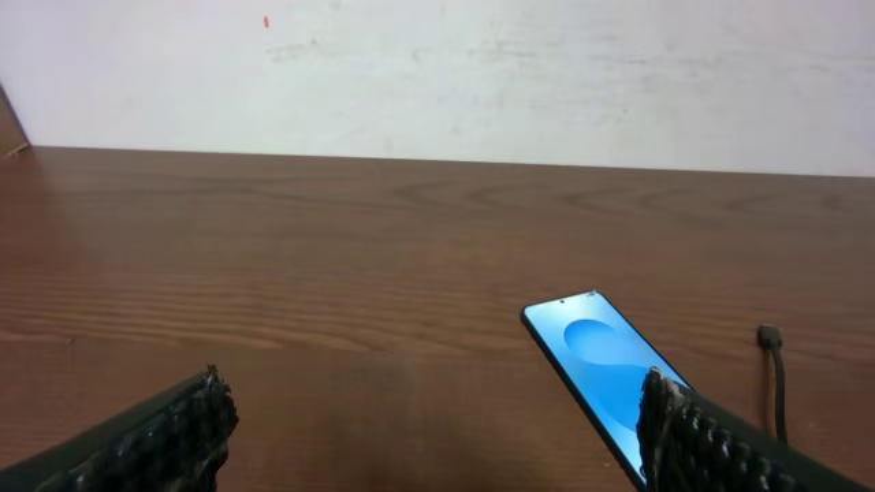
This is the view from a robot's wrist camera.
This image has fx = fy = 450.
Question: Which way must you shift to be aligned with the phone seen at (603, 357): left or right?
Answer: Right, no doubt.

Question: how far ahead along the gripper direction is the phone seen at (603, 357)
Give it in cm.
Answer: The phone seen at (603, 357) is 17.7cm ahead.

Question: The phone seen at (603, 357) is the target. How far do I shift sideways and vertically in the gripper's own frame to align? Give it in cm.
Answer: Move 11.5cm right and 13.6cm down.

